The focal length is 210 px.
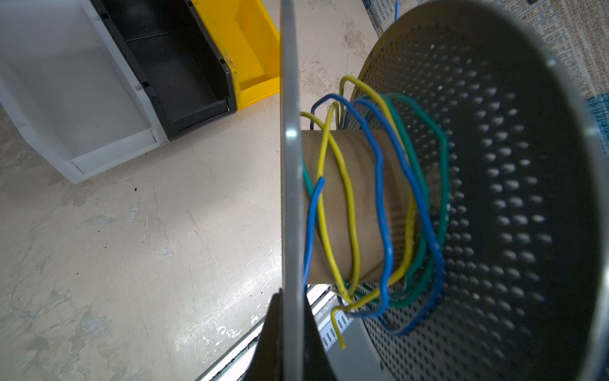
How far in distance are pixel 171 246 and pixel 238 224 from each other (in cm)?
10.5

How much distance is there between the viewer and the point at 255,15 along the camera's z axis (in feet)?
1.287

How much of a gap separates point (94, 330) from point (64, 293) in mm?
59

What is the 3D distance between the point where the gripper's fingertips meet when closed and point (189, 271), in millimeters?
298

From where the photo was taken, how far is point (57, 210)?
0.910 feet

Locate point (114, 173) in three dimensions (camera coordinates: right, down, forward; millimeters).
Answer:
(-258, -14, 311)

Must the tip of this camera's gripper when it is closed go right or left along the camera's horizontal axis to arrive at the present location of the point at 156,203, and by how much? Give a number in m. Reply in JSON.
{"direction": "left", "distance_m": 0.207}

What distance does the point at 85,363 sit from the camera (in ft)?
0.879

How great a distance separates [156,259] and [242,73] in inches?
13.55

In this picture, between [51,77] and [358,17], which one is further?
[358,17]

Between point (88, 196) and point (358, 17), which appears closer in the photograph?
point (88, 196)

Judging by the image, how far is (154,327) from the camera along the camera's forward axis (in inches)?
11.97

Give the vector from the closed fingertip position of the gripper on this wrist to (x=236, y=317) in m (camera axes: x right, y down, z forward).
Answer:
(-0.092, 0.156, 0.259)

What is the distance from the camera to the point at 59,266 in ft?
0.887

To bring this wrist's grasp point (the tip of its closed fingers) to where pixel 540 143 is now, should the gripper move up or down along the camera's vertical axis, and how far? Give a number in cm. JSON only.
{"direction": "up", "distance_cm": 6.1}

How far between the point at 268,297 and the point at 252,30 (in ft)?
1.546

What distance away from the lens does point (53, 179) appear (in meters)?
0.280

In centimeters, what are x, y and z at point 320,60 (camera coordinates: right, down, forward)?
(7.2, -28.7, 52.9)

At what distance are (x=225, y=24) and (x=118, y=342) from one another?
52.3cm

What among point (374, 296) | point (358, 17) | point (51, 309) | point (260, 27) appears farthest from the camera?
point (358, 17)

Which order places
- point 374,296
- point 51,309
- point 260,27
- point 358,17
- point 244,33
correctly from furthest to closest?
point 358,17
point 244,33
point 260,27
point 51,309
point 374,296

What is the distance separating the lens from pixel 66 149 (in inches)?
11.36

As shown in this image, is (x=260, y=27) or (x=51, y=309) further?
(x=260, y=27)

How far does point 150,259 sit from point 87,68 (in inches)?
10.99

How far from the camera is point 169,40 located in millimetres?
371

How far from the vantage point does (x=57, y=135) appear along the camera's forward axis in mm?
286

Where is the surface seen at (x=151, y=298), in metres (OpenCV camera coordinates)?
(-0.202, 0.155, 0.307)
